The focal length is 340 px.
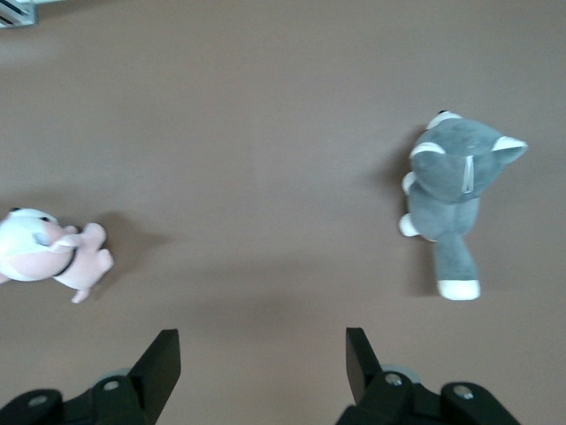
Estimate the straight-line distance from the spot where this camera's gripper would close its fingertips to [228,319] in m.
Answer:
0.51

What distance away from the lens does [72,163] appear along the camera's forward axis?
0.66m

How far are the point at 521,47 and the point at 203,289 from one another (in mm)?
690

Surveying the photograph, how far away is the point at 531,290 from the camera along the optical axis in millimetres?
576

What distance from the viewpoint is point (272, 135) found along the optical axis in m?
0.61

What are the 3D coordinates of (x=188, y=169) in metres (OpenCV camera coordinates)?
(-0.179, -0.082, 0.636)

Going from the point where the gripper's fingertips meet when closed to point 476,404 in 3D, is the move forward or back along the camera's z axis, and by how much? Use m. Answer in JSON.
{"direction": "back", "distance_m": 0.070}

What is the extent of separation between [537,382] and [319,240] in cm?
44.3

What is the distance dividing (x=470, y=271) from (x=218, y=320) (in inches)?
17.12

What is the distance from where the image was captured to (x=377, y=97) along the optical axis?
591 millimetres

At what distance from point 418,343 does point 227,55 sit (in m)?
0.62

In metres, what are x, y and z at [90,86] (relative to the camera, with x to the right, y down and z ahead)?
(-0.374, -0.245, 0.652)

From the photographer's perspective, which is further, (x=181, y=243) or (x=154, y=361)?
(x=181, y=243)

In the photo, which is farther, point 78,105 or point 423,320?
point 78,105

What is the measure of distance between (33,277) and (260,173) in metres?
0.40

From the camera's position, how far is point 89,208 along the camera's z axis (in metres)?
0.66

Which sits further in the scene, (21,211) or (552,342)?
(552,342)

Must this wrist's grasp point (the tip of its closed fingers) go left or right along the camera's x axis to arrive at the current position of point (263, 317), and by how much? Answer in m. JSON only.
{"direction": "left", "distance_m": 0.028}

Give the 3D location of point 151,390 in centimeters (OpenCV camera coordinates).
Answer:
(-4.8, 6.3, 12.1)

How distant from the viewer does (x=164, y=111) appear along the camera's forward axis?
63.7cm

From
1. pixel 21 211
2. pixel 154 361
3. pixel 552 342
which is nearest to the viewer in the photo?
pixel 154 361

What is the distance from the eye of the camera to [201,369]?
2.137 feet

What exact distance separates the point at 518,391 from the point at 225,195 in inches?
24.29

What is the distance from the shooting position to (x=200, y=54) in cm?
62.4

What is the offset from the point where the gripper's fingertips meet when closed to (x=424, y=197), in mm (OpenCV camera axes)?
(218, -85, 345)

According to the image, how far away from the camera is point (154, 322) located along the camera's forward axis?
65.8 cm

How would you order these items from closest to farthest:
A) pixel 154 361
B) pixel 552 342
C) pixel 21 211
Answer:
1. pixel 154 361
2. pixel 21 211
3. pixel 552 342
